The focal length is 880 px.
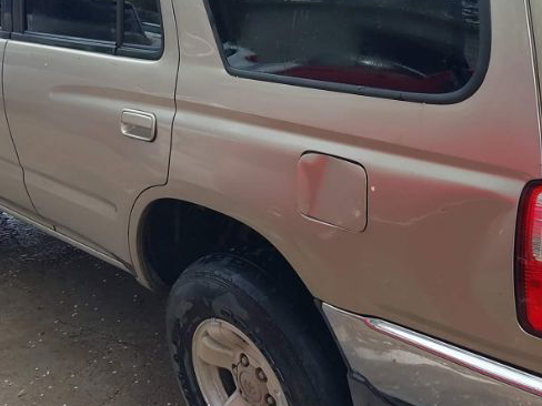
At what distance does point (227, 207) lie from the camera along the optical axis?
7.67ft

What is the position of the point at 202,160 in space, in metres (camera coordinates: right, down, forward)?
(-0.18, -0.12, 2.37)

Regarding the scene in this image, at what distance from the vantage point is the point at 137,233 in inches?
110

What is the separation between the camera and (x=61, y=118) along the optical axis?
2.92 m

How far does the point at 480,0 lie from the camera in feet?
5.64

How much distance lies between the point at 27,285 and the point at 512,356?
116 inches

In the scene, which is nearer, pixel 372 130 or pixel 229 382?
pixel 372 130

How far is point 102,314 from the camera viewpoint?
12.8 feet

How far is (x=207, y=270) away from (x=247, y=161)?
0.43m

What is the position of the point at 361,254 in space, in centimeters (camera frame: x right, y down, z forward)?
(21, 12, 202)

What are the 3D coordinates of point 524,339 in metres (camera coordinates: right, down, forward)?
(0.52, 0.28, 1.79)

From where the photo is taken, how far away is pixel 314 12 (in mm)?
2103

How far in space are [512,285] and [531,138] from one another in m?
0.31

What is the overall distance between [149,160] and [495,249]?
116 cm

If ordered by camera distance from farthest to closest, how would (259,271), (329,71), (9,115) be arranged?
1. (9,115)
2. (259,271)
3. (329,71)

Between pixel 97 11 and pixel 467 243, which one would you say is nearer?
pixel 467 243

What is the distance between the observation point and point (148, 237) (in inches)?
112

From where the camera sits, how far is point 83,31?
285 centimetres

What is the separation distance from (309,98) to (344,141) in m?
0.16

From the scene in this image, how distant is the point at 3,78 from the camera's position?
3.18 meters

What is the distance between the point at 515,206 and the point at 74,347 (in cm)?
243

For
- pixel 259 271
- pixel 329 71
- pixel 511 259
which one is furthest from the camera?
pixel 259 271

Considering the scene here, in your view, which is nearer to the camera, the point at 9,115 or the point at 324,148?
the point at 324,148
